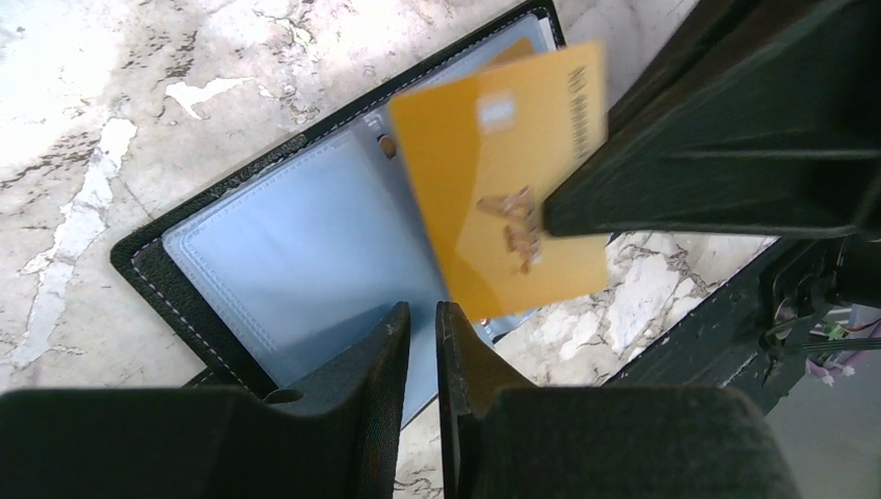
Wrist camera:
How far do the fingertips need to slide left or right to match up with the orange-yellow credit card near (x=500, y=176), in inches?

Approximately 0.9 inches right.

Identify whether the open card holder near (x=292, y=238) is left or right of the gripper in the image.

From what I can see, left.

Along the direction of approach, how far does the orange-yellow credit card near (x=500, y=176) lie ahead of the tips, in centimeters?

Roughly 1.7 centimeters ahead of the tips.

